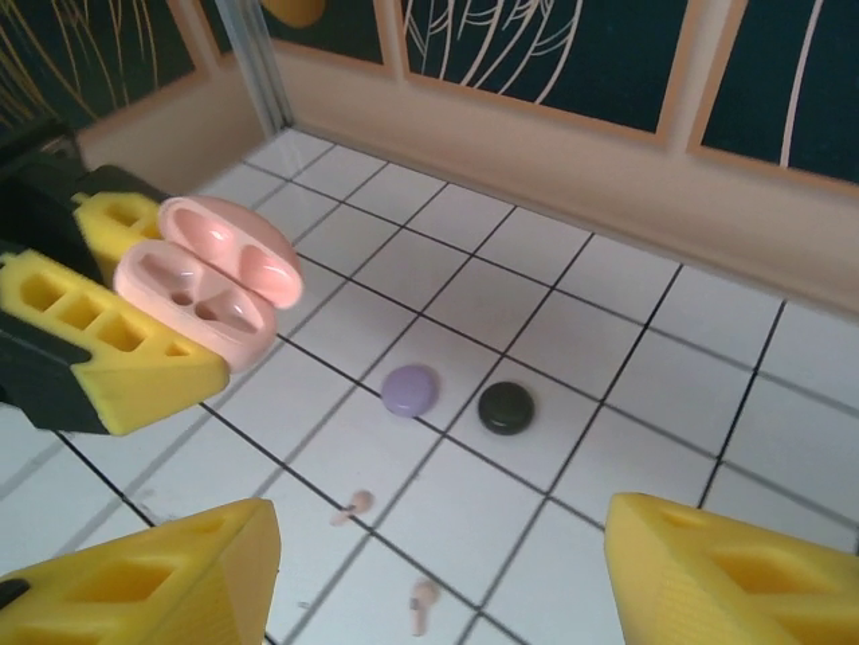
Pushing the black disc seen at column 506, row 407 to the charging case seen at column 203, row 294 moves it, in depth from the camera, closer
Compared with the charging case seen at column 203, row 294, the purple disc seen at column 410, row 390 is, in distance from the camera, farther.
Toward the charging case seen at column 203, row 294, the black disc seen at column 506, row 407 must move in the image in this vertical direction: up.
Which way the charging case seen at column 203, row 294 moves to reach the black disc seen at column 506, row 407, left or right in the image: right.
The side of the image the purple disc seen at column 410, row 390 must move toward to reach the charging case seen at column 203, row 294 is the left.
